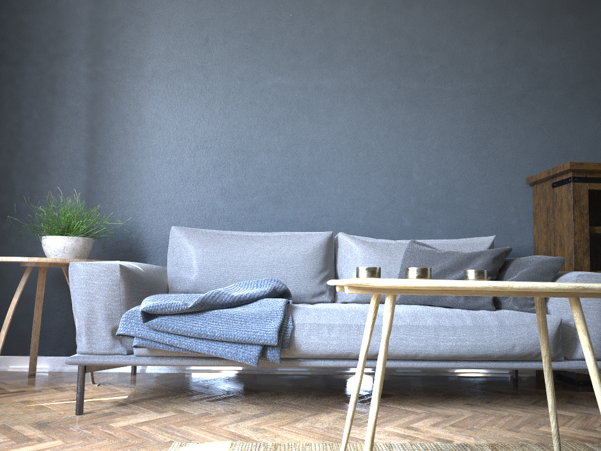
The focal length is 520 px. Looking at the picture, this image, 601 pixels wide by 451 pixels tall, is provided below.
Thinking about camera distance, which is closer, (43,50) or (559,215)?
(559,215)

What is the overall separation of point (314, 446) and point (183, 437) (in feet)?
1.46

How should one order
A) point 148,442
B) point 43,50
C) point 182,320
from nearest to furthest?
point 148,442, point 182,320, point 43,50

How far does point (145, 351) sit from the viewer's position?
6.60 ft

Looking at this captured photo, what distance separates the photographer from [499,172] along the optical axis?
3.14m

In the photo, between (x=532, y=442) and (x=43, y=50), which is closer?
(x=532, y=442)

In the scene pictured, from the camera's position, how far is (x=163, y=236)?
2.98m

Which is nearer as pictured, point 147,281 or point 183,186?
point 147,281

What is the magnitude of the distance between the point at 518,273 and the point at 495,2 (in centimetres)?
184

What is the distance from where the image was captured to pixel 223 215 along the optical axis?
3.01 metres

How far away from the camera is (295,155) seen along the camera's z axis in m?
3.07

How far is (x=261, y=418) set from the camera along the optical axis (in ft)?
6.56

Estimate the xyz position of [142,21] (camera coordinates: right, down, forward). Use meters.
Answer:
(-0.94, -1.26, 3.08)

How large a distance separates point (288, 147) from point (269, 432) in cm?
173

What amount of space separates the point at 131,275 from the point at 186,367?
0.96 m

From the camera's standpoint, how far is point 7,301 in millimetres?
2902

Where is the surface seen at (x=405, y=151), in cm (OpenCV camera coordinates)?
(63, -49, 311)

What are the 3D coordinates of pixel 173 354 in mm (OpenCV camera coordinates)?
(-494, 471, 2023)

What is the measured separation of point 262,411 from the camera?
2.10 metres

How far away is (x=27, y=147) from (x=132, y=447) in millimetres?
2051

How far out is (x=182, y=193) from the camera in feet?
9.88

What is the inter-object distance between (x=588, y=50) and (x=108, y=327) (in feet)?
10.5

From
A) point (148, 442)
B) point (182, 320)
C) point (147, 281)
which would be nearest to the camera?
point (148, 442)
